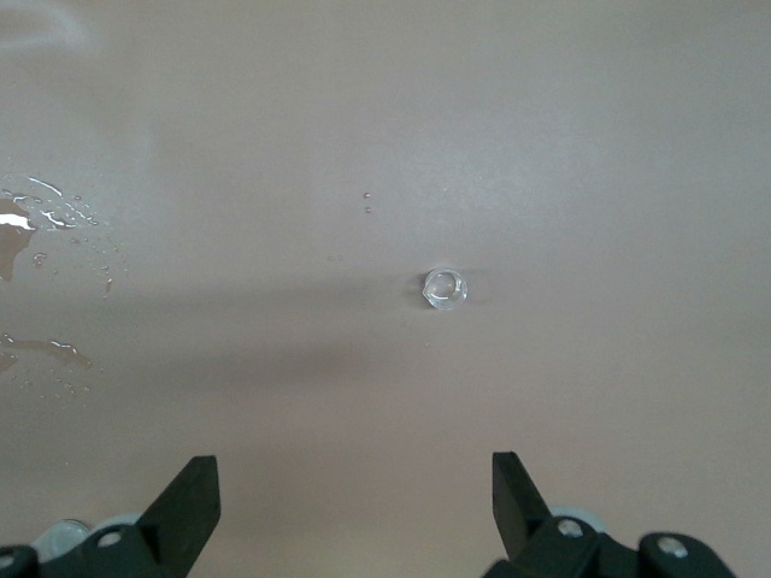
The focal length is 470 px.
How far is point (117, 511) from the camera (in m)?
0.679
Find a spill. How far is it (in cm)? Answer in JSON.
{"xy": [23, 223], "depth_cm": 62.3}
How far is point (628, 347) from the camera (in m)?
0.630
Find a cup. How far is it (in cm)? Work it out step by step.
Location: (445, 289)
Edge pixels: (424, 285), (467, 293)
Span in the image = √((467 − 424)² + (293 − 285)²) = 44 px
Real span ≈ 5.8 cm
Depth = focal length × real span ÷ span in the image = 470 × 5.8 ÷ 44 = 62.0 cm
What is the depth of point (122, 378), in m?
0.652
